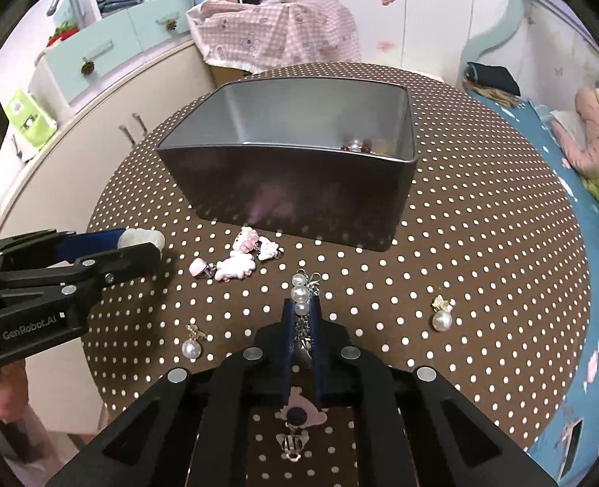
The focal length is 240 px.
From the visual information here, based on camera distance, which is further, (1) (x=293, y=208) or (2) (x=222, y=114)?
(2) (x=222, y=114)

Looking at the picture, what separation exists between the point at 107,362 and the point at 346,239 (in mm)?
193

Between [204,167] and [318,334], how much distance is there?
0.341 feet

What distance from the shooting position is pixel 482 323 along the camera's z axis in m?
0.108

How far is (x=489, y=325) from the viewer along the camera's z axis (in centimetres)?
10.6

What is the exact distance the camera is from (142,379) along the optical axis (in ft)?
0.372

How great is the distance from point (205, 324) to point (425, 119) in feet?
0.954

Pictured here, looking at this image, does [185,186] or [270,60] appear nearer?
[185,186]

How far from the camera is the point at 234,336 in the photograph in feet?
0.414

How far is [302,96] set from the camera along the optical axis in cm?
16.2

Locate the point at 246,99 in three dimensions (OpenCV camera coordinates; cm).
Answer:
(-4.4, -12.1, 17.5)

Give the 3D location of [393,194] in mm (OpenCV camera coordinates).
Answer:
(42, -22, 102)

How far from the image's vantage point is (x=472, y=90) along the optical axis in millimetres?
888

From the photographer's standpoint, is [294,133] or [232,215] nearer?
[232,215]

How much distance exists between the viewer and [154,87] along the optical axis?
2.108 ft

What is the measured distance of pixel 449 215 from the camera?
5.95 inches

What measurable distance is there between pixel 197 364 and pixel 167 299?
0.166ft

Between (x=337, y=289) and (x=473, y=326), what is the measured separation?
0.087 metres

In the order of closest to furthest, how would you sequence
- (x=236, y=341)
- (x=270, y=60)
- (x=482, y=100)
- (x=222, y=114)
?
(x=236, y=341)
(x=222, y=114)
(x=270, y=60)
(x=482, y=100)

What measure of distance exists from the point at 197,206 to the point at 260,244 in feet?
0.191

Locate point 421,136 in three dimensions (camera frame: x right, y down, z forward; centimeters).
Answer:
(12.2, -10.8, 20.4)

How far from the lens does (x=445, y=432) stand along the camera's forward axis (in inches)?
1.52

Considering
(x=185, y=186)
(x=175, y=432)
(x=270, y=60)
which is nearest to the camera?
(x=175, y=432)
